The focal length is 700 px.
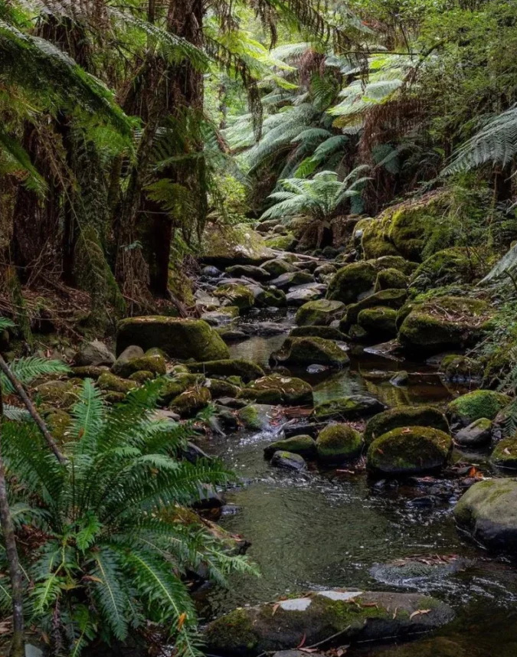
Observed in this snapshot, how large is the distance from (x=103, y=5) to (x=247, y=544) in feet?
8.61

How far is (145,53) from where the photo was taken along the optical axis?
5695mm

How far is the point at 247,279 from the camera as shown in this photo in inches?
475

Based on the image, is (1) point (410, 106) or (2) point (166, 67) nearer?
(2) point (166, 67)

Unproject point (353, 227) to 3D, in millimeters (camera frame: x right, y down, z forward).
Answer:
(1901, -2033, 13870)

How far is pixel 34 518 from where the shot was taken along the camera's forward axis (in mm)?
2242

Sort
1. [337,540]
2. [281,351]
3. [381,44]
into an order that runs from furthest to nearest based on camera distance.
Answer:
[381,44] > [281,351] > [337,540]

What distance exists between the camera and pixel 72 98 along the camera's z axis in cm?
232

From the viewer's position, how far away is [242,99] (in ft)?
60.4

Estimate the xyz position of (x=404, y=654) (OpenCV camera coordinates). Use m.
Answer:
(0.54, 1.19, 2.58)

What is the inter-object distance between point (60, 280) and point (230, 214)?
9.21 ft

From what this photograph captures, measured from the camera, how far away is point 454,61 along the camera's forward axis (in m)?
8.24

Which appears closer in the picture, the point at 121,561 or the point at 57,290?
the point at 121,561

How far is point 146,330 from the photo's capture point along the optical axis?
676 cm

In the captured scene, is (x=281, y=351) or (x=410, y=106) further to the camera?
(x=410, y=106)

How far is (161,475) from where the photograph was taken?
2.41 metres

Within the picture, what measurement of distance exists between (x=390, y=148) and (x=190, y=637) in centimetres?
1190

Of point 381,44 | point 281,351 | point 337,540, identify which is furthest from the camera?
point 381,44

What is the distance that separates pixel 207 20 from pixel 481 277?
4389 millimetres

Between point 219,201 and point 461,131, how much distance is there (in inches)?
132

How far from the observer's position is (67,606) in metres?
2.10

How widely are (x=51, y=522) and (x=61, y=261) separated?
13.5 feet

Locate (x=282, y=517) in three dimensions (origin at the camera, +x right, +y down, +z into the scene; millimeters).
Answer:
(130, 1035, 3854)
